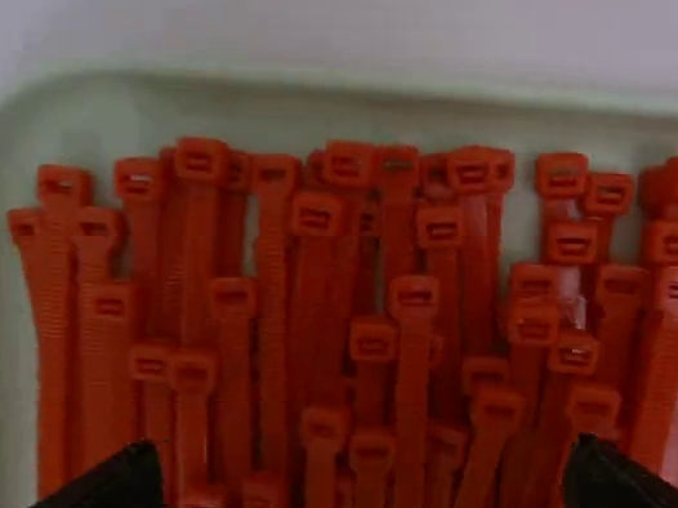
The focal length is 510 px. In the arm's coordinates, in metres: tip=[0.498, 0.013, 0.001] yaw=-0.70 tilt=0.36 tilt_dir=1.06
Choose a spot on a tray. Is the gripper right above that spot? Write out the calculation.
Tray: pixel (88, 119)
Where the gripper would land: (367, 442)
Error right in the image ≈ -0.058 m
Error up in the image ≈ 0.067 m
Image right, in the arm's axes = (cos(yaw), sin(yaw)) = (cos(-0.70), sin(-0.70)) = (0.765, -0.644)
Image up, in the arm's axes = (-sin(yaw), cos(yaw)) = (0.644, 0.765)
Move = error right * image right + error up * image up = -0.058 * (0.765, -0.644) + 0.067 * (0.644, 0.765) = (-0.001, 0.089) m
Goal = tip + move = (0.498, 0.013) + (-0.001, 0.089) = (0.497, 0.102) m
Distance to move = sqrt((-0.001)^2 + 0.089^2) = 0.089 m
Lined up (within 0.02 m)? 0.089 >= 0.02, so no
